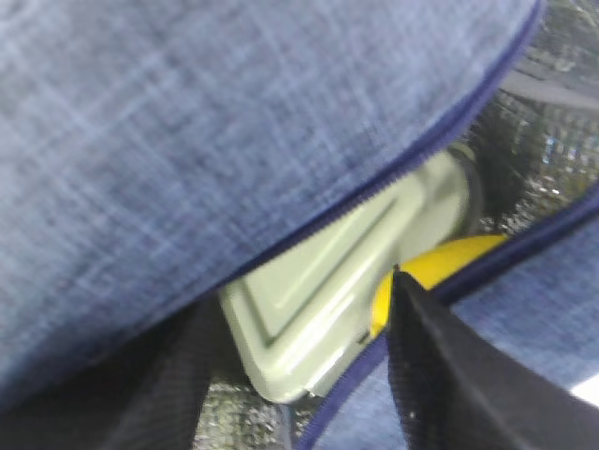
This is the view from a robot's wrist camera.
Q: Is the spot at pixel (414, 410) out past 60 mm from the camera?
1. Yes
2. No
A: 1. Yes
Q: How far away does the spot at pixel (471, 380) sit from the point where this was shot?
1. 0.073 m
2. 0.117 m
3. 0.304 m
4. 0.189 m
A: 1. 0.073 m
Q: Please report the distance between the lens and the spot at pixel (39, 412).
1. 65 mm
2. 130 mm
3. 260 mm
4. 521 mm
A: 1. 65 mm
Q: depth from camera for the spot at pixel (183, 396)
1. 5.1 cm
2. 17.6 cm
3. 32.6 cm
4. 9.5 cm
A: 4. 9.5 cm
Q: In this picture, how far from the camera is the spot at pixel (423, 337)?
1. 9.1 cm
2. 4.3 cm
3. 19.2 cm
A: 1. 9.1 cm
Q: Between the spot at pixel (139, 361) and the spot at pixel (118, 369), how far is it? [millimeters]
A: 4 mm
